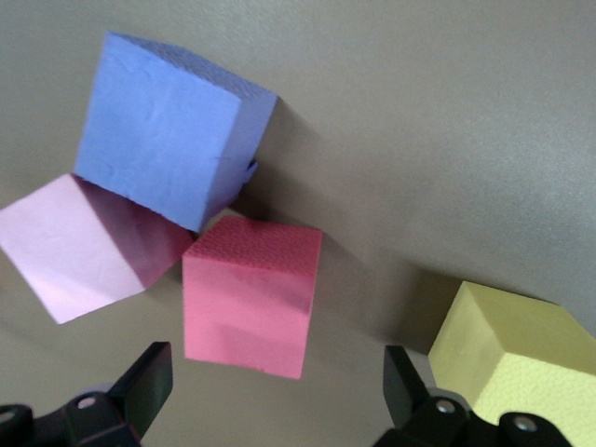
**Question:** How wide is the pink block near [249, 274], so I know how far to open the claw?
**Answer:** about 6.0 centimeters

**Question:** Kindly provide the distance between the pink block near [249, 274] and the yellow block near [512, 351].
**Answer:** about 12.1 centimeters

